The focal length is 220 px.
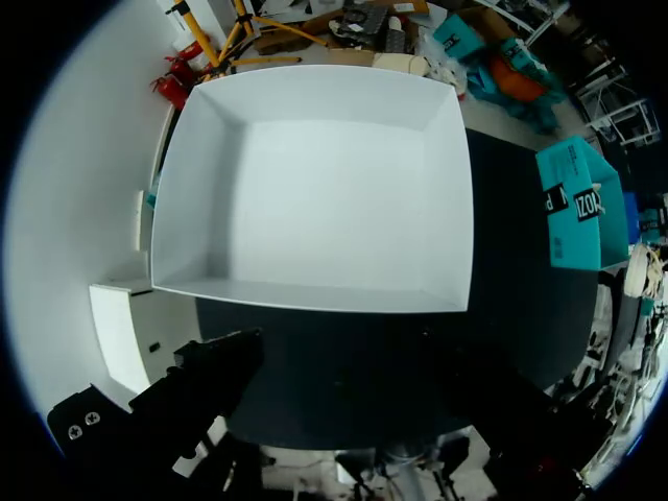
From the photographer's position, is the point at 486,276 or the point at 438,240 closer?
the point at 438,240

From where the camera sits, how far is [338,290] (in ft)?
1.027

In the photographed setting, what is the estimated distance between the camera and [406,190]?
34.3 centimetres

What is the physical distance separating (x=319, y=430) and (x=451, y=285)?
0.383m

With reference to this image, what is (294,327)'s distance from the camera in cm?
34.5

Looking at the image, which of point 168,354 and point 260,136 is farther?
point 168,354

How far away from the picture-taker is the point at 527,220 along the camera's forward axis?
349 mm

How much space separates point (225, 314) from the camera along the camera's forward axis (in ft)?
1.123

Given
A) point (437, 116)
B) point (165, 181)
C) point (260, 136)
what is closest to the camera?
point (165, 181)

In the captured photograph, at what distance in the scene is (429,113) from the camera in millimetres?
277

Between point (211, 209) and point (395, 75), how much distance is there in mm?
355

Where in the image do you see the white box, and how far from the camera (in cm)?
(325,188), 34.0 cm

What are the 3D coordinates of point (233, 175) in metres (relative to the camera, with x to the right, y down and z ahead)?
(-0.188, -0.143, 0.337)

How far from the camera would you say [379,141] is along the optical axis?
34.0cm

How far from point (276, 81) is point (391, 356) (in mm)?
469

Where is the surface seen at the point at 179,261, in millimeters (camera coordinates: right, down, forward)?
(-232, 6, 256)

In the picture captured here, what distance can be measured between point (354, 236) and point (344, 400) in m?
0.299

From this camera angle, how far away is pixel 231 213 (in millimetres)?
339
